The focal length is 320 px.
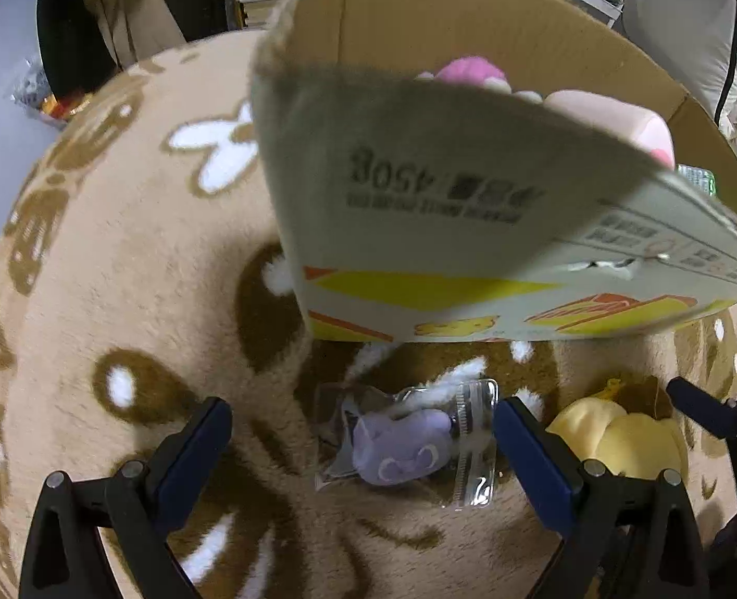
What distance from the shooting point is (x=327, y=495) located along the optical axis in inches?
4.40

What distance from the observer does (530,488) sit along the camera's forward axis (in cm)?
7.4

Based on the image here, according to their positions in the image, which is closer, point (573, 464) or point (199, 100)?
point (573, 464)

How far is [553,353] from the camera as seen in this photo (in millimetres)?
139

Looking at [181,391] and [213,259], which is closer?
[181,391]

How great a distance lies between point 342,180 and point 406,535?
0.449 feet

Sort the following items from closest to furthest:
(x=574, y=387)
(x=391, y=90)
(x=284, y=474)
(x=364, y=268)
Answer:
1. (x=391, y=90)
2. (x=364, y=268)
3. (x=284, y=474)
4. (x=574, y=387)

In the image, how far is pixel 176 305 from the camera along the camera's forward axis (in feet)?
0.415

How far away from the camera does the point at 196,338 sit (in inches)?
4.83

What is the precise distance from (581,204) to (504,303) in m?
0.047

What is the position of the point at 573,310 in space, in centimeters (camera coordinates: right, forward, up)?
(6.6, 8.8, -0.3)

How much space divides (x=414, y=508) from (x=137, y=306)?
155 mm

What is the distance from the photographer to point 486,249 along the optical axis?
0.169ft

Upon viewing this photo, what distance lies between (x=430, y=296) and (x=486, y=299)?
1.5cm

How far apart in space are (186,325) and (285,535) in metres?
0.100

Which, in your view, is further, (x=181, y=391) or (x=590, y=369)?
(x=590, y=369)

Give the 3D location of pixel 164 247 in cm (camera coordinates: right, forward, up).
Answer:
(-10.2, 13.6, 2.7)

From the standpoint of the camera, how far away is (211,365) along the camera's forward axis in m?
0.120

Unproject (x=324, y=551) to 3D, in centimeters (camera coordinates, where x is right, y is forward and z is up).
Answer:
(-1.8, 10.4, -10.6)

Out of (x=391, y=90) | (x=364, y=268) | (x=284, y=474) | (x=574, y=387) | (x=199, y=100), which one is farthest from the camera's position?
(x=199, y=100)

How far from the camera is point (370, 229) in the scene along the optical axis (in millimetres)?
47

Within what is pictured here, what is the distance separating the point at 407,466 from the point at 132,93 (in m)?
0.361

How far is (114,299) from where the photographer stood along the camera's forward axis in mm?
125
